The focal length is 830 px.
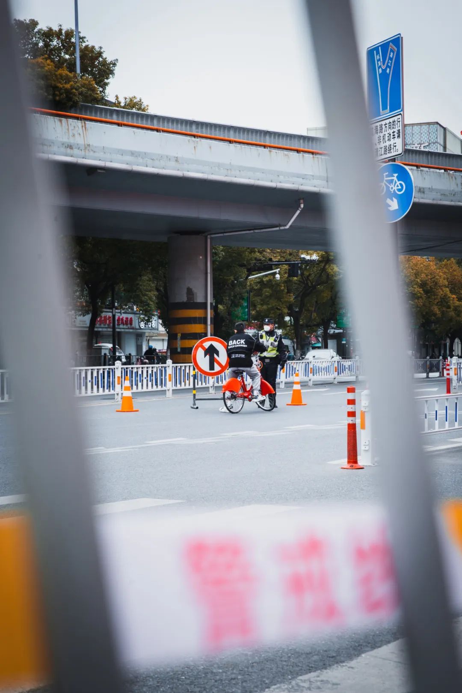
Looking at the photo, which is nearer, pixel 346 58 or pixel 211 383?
pixel 346 58

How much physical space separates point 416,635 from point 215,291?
42833mm

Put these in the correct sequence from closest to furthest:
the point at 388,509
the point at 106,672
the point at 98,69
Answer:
the point at 106,672, the point at 388,509, the point at 98,69

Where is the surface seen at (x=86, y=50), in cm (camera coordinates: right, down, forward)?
(-511, -1045, 2914)

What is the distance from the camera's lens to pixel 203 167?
2467 centimetres

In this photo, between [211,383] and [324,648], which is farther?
[211,383]

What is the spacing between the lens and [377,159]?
1.37 meters

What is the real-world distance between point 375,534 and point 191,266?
82.2 feet

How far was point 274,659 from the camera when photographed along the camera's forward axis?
3.68 m

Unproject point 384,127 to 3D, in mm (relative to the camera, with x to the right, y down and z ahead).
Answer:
(642, -914, 3449)

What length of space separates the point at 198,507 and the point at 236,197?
69.3 ft

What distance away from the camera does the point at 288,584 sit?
464cm

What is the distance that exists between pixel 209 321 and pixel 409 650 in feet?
95.4

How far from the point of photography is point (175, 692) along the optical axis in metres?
3.30

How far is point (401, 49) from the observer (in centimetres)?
177

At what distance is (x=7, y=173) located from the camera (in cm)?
108

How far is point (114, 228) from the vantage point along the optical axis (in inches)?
1176

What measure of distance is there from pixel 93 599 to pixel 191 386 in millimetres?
25695

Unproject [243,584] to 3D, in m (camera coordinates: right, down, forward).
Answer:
(0.07, 1.33, 4.62)

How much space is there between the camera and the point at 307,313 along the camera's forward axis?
58.2 metres

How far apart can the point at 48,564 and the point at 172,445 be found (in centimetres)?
1097

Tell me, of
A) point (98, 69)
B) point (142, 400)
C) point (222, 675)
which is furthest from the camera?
point (98, 69)

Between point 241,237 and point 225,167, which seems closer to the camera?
point 225,167
